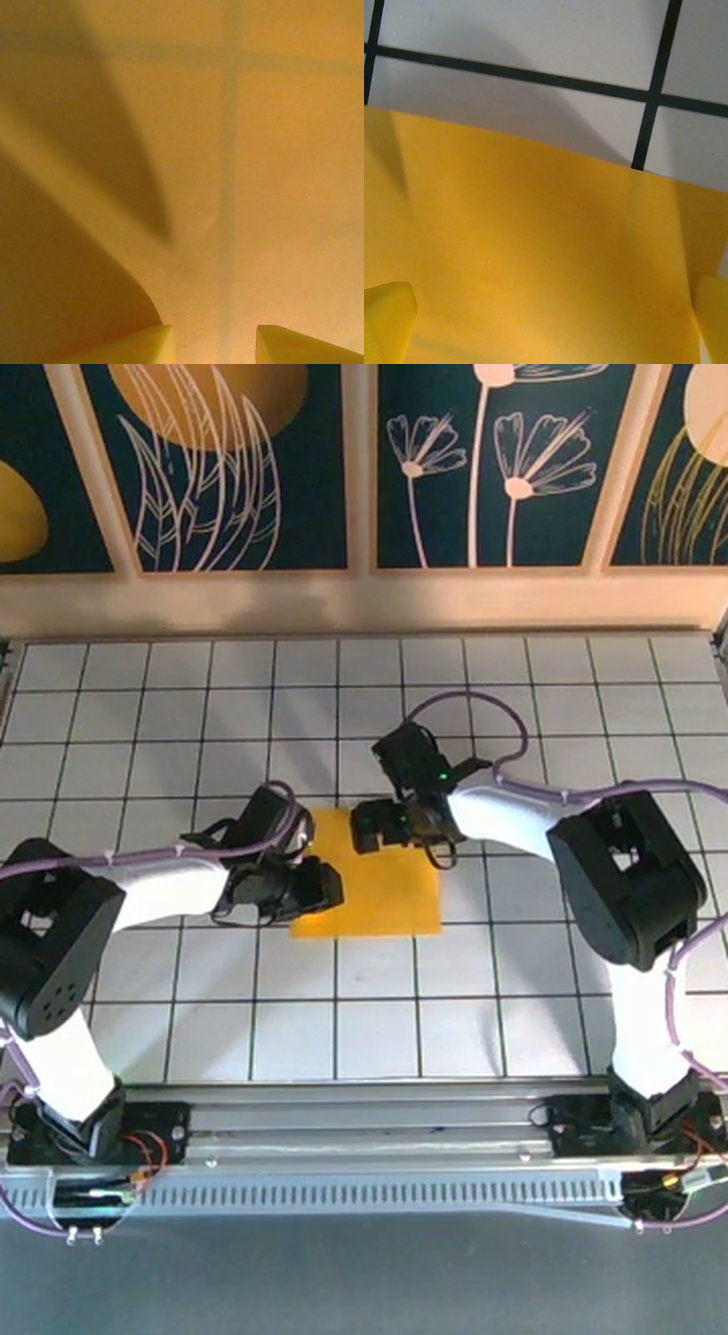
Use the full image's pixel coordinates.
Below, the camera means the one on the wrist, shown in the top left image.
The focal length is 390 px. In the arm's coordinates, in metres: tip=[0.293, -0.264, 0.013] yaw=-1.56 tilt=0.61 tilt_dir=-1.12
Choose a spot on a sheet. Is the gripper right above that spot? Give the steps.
Sheet: pixel (288, 181)
Spot straight below the gripper: (202, 333)
Error right in the picture ≈ 0.026 m
Error up in the picture ≈ 0.037 m
Picture right, in the arm's axes = (cos(yaw), sin(yaw)) = (cos(-1.56), sin(-1.56)) = (0.011, -1.000)
Picture up, in the arm's axes = (-sin(yaw), cos(yaw)) = (1.000, 0.011)
Move = error right × picture right + error up × picture up = 0.026 × (0.011, -1.000) + 0.037 × (1.000, 0.011) = (0.037, -0.026) m
Goal = tip + move = (0.293, -0.264) + (0.037, -0.026) = (0.330, -0.290) m
Distance to move = √(0.037² + (-0.026)²) = 0.045 m
Lined up (within 0.02 m)? 0.045 ≥ 0.02, so no
